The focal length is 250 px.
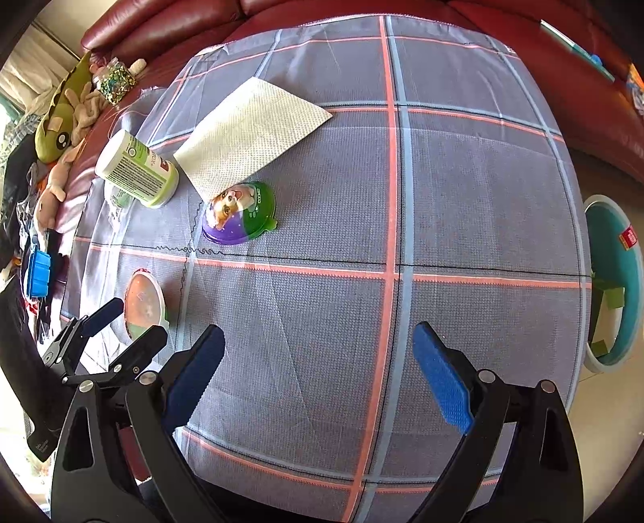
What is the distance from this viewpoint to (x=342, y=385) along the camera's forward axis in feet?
0.481

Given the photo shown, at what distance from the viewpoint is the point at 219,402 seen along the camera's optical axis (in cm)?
16.2

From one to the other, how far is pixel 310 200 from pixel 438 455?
0.699 feet

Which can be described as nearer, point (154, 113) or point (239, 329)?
point (239, 329)

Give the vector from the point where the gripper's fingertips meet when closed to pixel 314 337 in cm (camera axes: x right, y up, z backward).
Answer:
(-0.4, -1.5, -3.0)

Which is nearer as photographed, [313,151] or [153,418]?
[153,418]

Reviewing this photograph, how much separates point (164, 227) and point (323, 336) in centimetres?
19.1

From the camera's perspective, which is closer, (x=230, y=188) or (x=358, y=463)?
(x=358, y=463)

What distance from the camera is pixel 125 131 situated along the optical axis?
0.153 metres

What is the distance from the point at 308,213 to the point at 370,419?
0.498 feet

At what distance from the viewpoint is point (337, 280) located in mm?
164

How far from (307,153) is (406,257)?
11.7 cm

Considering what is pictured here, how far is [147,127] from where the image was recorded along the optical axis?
29.3 cm

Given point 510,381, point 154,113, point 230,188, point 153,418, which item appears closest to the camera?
point 153,418

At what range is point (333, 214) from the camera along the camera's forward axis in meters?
0.176

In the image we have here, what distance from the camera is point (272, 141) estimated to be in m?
0.198

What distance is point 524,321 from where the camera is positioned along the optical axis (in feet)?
0.407

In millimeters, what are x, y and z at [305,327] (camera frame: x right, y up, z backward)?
(-9, -45, -162)

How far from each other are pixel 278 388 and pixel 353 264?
101mm

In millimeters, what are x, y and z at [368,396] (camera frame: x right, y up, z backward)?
(32, -89, -141)

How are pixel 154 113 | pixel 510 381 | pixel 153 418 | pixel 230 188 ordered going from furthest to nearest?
pixel 154 113 → pixel 230 188 → pixel 510 381 → pixel 153 418

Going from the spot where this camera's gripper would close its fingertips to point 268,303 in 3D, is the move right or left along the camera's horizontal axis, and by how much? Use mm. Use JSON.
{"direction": "left", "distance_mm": 37}

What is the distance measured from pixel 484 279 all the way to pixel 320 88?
23.2 cm

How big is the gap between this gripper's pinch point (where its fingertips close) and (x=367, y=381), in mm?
54

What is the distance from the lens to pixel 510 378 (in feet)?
0.385

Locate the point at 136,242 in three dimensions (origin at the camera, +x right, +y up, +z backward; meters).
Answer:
(-0.206, 0.019, -0.226)

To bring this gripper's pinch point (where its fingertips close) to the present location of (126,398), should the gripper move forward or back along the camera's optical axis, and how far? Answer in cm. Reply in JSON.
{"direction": "back", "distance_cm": 7.7}
